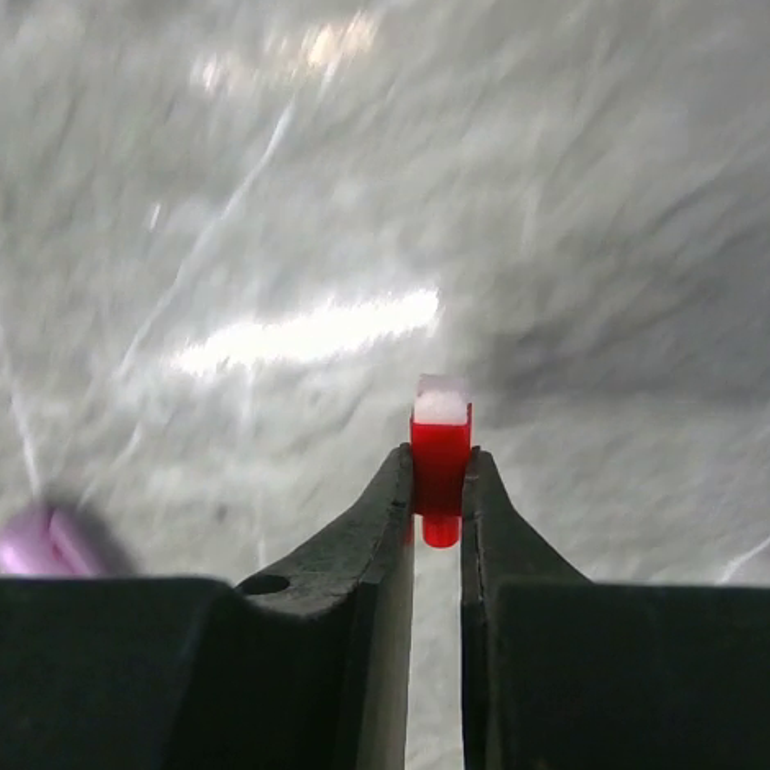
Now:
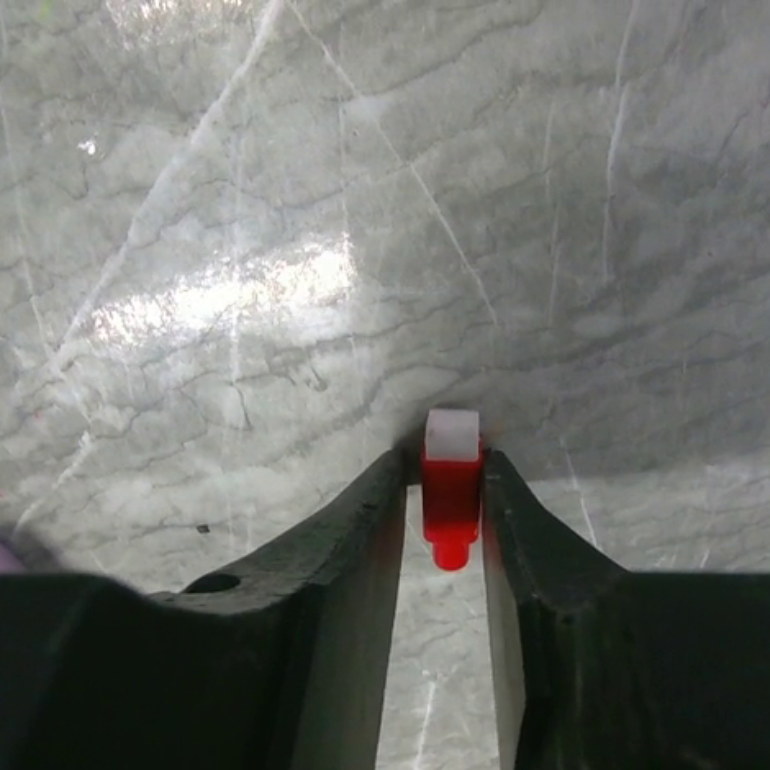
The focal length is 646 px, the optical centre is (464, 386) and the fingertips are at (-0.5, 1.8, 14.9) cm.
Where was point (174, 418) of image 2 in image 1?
[203, 418]
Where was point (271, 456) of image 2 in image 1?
[275, 452]
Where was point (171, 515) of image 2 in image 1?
[197, 497]
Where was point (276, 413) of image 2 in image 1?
[279, 418]
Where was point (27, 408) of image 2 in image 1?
[95, 405]
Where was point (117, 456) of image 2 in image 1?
[159, 447]
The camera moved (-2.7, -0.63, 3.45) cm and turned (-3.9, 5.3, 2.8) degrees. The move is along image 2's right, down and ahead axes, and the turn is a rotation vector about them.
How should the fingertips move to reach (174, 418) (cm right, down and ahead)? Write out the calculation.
In image 1: (203, 418)
Lens distortion: small
Without the rotation = (203, 418) rotated by (3.9, -5.3, -2.8) degrees = (132, 389)
Disparity in x = 132 - 174 = -42 px
Pixels from centre = 132 - 464 = -332 px
Depth = (focal length * move right - pixels from centre * move ahead) / disparity = (646 * (-2.7) - (-332) * 3.45) / (-42) = (-1744.2 - (-1145.4)) / (-42) = -598.8 / (-42) = 14.3 cm
Right of the camera = (x - centre x) * depth / focal length = (174 - 464) * 14.3 / 646 = -6.4 cm
Down from the camera = (y - centre y) * depth / focal length = (418 - 386) * 14.3 / 646 = 0.7 cm
From the fingertips = (right, down, depth) - fingertips = (-6.4, 0.7, 14.3) - (-0.5, 1.8, 14.9) = (-5.9, -1.1, -0.6) cm
Would the fingertips close on that exact spot? no
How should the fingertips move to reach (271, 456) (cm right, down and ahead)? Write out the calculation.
In image 1: (275, 452)
Lens distortion: small
Without the rotation = (275, 452) rotated by (3.9, -5.3, -2.8) degrees = (212, 420)
Disparity in x = 212 - 271 = -59 px
Pixels from centre = 212 - 464 = -252 px
Depth = (focal length * move right - pixels from centre * move ahead) / disparity = (646 * (-2.7) - (-252) * 3.45) / (-59) = (-1744.2 - (-869.4)) / (-59) = -874.8 / (-59) = 14.8 cm
Right of the camera = (x - centre x) * depth / focal length = (271 - 464) * 14.8 / 646 = -4.4 cm
Down from the camera = (y - centre y) * depth / focal length = (456 - 386) * 14.8 / 646 = 1.6 cm
From the fingertips = (right, down, depth) - fingertips = (-4.4, 1.6, 14.8) - (-0.5, 1.8, 14.9) = (-3.9, -0.2, -0.1) cm
Would the fingertips close on that exact spot? maybe
